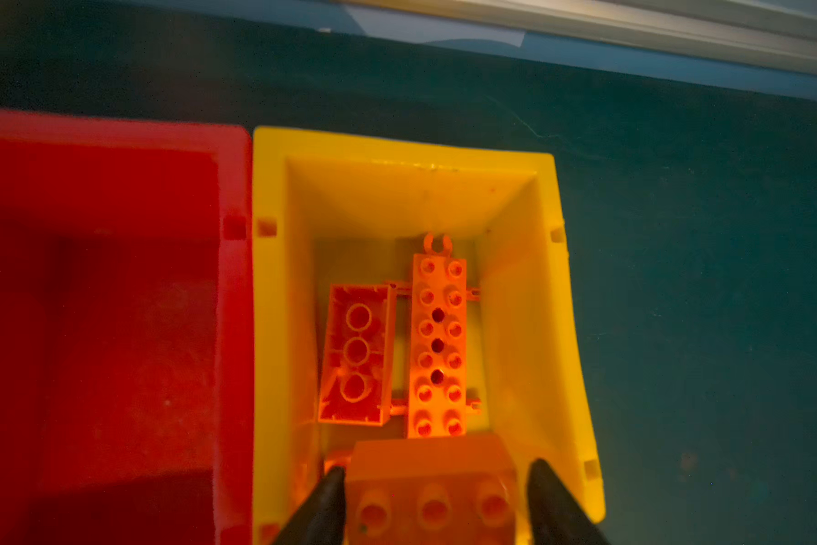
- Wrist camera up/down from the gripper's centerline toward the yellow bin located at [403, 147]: up
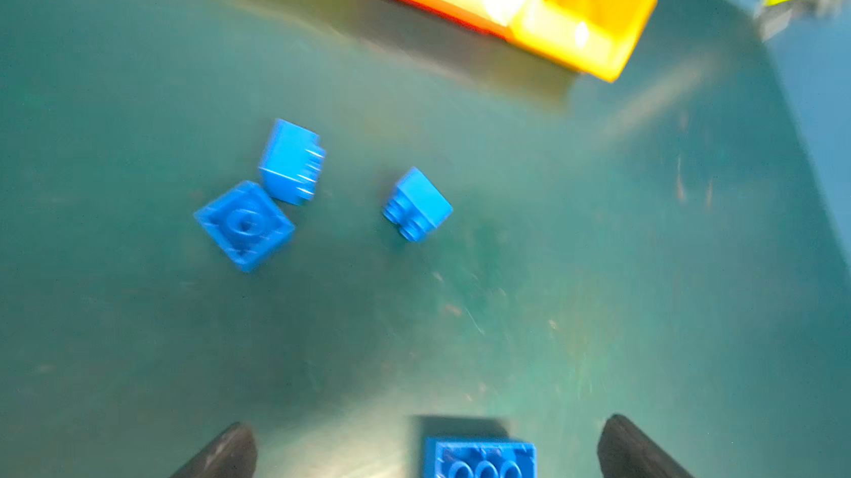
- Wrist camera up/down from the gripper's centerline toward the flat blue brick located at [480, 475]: down
